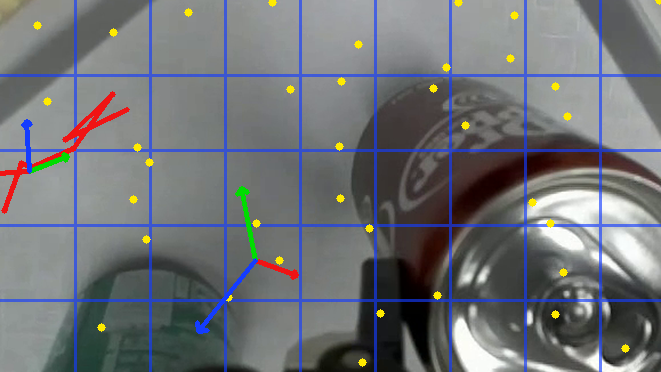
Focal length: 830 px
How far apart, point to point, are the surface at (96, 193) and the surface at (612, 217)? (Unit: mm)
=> approximately 171 mm
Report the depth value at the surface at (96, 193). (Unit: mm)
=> approximately 265 mm
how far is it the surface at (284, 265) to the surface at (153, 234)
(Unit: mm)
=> approximately 43 mm
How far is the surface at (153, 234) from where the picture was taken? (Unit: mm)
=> approximately 270 mm
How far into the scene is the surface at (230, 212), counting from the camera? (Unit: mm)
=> approximately 271 mm
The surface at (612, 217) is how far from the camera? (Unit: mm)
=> approximately 146 mm
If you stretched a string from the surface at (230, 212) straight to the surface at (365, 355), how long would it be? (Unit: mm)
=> approximately 154 mm
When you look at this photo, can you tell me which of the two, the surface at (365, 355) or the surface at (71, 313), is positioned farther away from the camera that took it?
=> the surface at (71, 313)
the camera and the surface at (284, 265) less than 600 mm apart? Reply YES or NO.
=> YES
